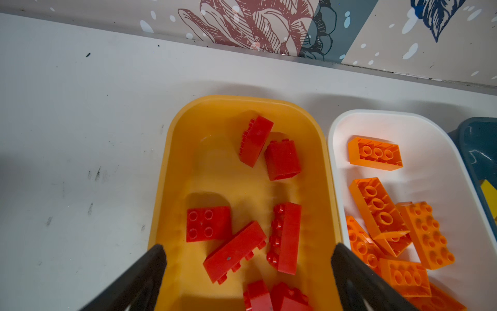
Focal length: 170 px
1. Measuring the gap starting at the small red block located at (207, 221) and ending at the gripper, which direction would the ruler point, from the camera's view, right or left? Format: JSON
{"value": "right"}
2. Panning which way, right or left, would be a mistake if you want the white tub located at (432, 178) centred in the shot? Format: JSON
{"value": "left"}
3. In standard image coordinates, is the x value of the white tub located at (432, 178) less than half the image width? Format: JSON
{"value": "no"}
